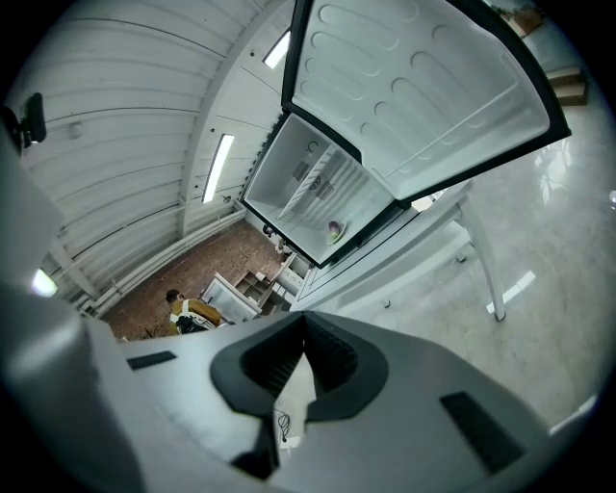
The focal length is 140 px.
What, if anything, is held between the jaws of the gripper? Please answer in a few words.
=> Nothing; the jaws are empty.
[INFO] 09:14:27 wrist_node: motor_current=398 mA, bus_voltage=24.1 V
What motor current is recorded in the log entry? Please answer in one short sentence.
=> The recorded motor current is 398 mA.
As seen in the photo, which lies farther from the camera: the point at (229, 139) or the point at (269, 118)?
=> the point at (269, 118)
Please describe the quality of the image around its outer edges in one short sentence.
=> The corners of the image are dark, and the view is strongly distorted as if by a wide-angle lens.
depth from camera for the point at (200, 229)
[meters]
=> approx. 2.7 metres
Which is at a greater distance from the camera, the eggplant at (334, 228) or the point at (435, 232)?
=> the eggplant at (334, 228)
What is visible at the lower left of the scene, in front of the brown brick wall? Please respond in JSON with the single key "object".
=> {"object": "person"}
